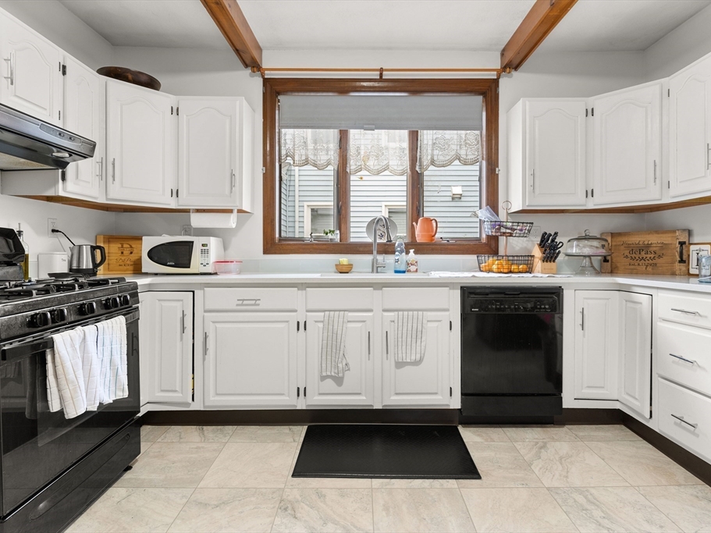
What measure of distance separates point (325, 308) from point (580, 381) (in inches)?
62.6

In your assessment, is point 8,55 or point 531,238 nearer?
point 8,55

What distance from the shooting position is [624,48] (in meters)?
3.06

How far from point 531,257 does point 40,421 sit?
287 centimetres

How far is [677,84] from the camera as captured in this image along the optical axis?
2.39 meters

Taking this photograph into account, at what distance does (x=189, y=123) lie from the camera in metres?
2.77

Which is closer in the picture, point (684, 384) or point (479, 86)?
point (684, 384)

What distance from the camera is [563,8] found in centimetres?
230

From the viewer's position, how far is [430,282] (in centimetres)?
247

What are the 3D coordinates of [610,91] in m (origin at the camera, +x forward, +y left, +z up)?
(3.02, -1.87, 1.28)

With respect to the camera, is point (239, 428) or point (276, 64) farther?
point (276, 64)

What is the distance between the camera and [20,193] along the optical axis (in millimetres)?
2181

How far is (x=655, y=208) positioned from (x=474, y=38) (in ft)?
5.73

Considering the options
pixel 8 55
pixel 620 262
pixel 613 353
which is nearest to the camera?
pixel 8 55

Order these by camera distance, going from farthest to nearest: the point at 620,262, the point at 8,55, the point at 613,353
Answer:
the point at 620,262 > the point at 613,353 > the point at 8,55

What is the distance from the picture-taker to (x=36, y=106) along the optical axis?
2039mm

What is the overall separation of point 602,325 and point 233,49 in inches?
115

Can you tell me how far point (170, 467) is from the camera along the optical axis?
2.06m

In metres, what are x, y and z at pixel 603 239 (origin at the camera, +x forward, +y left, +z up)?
(2.87, -1.73, 0.19)

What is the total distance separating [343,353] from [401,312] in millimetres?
416

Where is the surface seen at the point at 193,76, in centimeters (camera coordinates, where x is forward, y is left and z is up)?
(310, 119, 140)

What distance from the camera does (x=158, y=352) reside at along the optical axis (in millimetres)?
2460

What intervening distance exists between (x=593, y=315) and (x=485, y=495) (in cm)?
129
